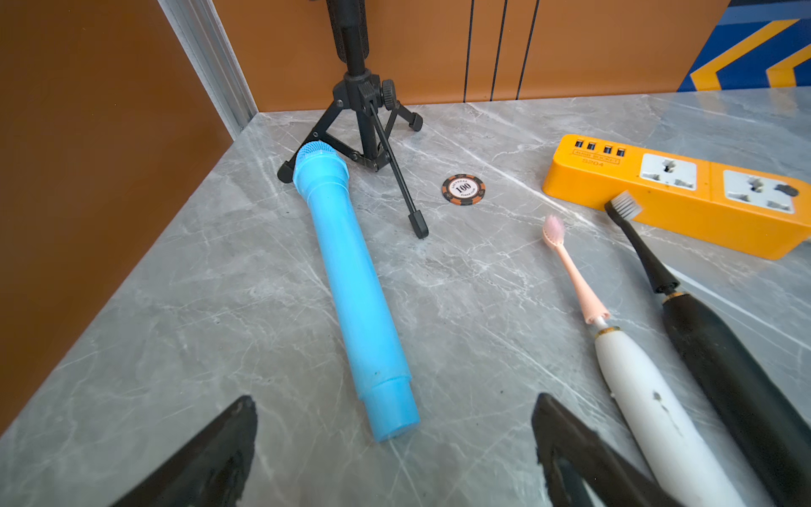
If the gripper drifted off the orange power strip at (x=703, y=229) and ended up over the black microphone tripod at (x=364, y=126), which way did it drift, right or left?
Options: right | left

left

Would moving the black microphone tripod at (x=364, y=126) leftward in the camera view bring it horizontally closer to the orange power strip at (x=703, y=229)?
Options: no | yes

no

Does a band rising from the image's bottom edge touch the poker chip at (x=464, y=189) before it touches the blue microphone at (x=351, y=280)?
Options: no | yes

no

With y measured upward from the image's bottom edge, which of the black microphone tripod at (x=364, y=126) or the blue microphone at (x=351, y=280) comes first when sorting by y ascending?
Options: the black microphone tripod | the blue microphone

the blue microphone

